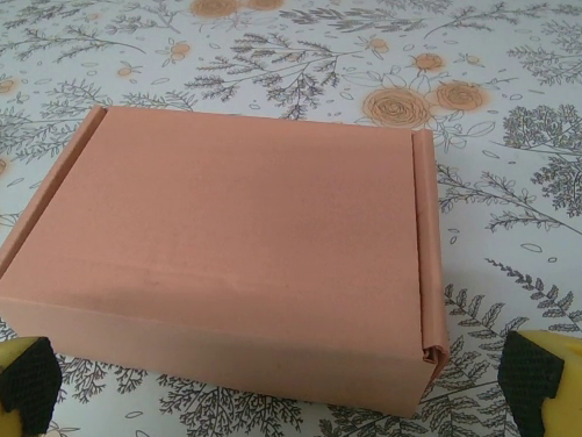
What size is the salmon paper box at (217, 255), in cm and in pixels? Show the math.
Physical size ≈ 15.2 cm
Edge pixels: (7, 237), (440, 275)
Size in the image = √((440 - 7)² + (275 - 237)²) = 435 px
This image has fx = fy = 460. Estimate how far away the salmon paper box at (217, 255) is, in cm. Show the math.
Depth = focal length · physical size / size in the image = 460 · 15.2 / 435 = 16.1 cm
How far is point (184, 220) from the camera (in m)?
0.166
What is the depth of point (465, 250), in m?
0.203
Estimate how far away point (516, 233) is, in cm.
20.8
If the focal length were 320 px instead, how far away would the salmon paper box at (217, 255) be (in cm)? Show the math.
Depth = focal length · physical size / size in the image = 320 · 15.2 / 435 = 11.2 cm
